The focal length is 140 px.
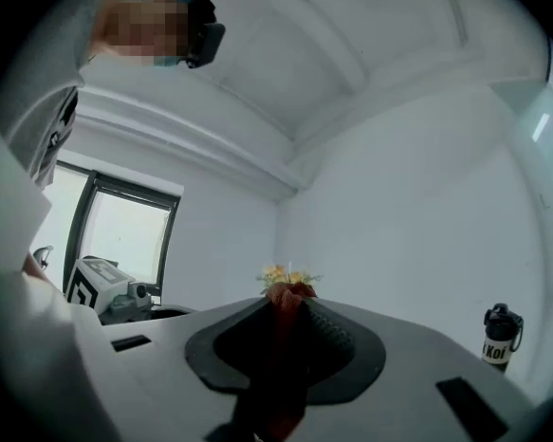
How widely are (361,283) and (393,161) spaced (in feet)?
2.93

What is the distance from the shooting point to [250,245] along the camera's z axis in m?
1.43

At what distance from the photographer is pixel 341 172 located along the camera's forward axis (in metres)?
1.17

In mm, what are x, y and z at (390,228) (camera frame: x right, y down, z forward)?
(719, 39, 755)

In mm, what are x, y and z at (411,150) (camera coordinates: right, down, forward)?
(933, -513, 712)

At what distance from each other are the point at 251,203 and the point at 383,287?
1.38 metres

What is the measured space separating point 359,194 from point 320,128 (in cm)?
114.7

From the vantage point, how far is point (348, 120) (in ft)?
4.09

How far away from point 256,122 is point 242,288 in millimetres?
1962

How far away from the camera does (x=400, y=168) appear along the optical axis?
2.502 ft

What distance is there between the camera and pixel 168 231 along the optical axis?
3.881 feet

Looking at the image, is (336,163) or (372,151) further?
(336,163)

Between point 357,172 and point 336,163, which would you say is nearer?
point 357,172

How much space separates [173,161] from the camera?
3.408 ft

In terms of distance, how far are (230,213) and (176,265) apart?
0.65 m

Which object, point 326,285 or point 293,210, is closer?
point 326,285

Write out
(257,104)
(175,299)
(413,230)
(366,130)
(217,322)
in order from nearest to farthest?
(217,322) → (413,230) → (175,299) → (366,130) → (257,104)

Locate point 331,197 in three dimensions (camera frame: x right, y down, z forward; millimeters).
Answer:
(475, -205, 1185)

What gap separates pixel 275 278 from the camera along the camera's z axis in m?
0.47

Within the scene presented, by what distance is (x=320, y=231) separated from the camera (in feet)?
3.89

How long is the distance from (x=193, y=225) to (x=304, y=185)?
43.40 inches

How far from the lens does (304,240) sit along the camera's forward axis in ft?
4.24

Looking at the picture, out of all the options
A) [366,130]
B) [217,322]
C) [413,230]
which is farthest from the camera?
[366,130]
